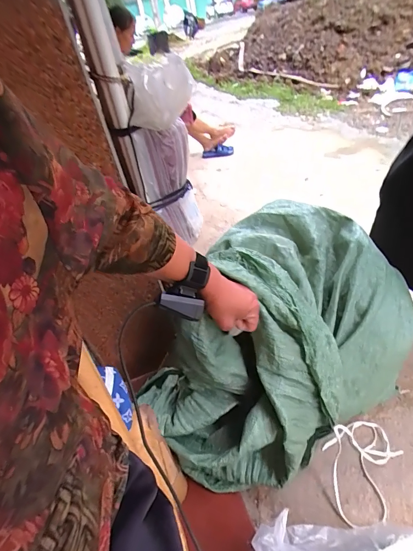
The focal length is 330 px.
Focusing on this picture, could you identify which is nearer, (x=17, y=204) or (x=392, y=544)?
(x=17, y=204)

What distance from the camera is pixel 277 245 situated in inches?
28.79

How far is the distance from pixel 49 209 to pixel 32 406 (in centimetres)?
12.4

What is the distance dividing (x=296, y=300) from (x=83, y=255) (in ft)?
1.386

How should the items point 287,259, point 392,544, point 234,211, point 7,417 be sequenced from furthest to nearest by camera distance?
point 234,211
point 287,259
point 392,544
point 7,417

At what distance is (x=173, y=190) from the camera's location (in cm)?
79.9

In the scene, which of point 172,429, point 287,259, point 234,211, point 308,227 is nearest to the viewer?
point 172,429

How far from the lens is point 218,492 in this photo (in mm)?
687

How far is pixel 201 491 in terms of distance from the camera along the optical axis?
2.263 ft

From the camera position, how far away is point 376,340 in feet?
2.111

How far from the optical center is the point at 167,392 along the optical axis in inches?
28.40

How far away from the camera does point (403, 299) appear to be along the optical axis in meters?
0.676

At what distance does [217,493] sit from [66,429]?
2.001 ft

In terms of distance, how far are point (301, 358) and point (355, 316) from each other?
0.165 meters

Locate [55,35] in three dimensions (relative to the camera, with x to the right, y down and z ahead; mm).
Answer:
(-227, -360, 490)

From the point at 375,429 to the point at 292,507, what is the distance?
278 mm

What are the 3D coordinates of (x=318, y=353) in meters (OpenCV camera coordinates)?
(0.206, 0.143, 0.599)

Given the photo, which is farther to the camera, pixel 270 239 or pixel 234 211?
pixel 234 211

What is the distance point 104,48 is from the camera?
61.6 cm

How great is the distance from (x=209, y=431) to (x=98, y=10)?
0.839 m

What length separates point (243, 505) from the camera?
0.670 meters

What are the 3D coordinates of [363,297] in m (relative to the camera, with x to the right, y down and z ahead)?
(0.322, 0.046, 0.670)

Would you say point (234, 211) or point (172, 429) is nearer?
point (172, 429)
